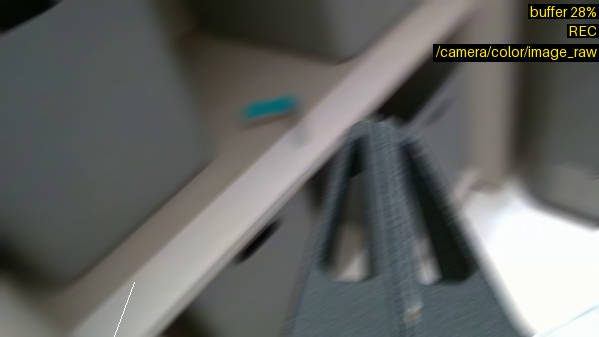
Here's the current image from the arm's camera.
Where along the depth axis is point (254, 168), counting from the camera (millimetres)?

Relative to the camera, point (254, 168) sits at a depth of 580 millimeters.

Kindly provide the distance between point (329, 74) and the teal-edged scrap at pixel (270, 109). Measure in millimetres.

Going straight from point (329, 74) to the teal-edged scrap at pixel (270, 109) covers 125 millimeters.

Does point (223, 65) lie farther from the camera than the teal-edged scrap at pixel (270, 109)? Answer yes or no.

Yes

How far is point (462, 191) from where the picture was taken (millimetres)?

Along the camera's viewing axis, point (462, 191) is 985 millimeters out.

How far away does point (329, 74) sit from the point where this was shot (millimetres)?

The range from the camera to point (329, 74) is 688 millimeters.

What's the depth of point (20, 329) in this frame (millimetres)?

The camera is separated from point (20, 329) by 341 millimeters.

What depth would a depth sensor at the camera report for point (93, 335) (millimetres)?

Point (93, 335) has a depth from the camera of 462 millimeters.

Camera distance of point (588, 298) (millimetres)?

The camera sees point (588, 298) at a depth of 807 millimeters.

